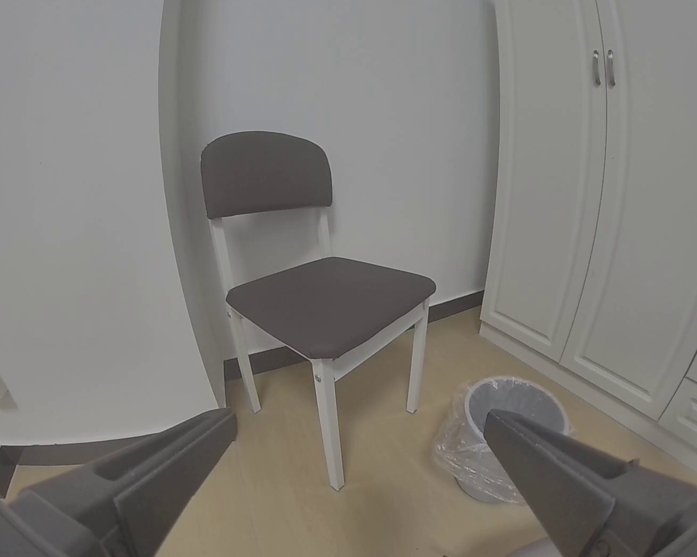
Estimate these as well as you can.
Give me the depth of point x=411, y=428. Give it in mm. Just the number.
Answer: 732
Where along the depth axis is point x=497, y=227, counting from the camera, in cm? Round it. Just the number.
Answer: 98
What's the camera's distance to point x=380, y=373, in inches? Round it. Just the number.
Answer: 39
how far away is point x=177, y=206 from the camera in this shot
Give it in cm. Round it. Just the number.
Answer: 58
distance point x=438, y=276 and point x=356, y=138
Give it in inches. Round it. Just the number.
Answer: 28
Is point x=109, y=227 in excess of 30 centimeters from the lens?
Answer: Yes
